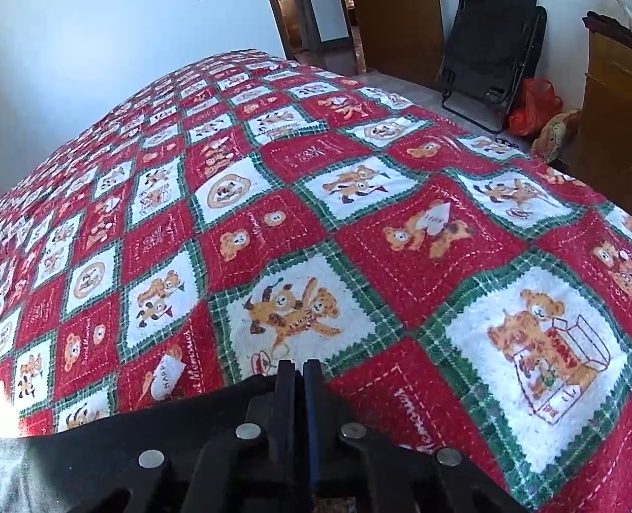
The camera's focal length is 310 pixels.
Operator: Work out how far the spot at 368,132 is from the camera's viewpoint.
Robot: From where the picture was taken, the spot at 368,132 is about 34.3 centimetres away.
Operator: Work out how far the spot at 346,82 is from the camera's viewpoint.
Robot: From where the picture was taken, the spot at 346,82 is about 53.1 centimetres away.
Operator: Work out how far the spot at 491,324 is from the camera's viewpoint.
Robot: From where the picture was taken, the spot at 491,324 is about 11.6 centimetres away.
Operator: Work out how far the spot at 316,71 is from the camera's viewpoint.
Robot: From where the picture was taken, the spot at 316,71 is about 62.9 centimetres away.
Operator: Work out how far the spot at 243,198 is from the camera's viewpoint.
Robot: From where the picture was taken, the spot at 243,198 is about 29.9 centimetres away.
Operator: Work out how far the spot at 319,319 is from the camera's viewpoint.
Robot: From where the picture was taken, the spot at 319,319 is about 16.3 centimetres away.
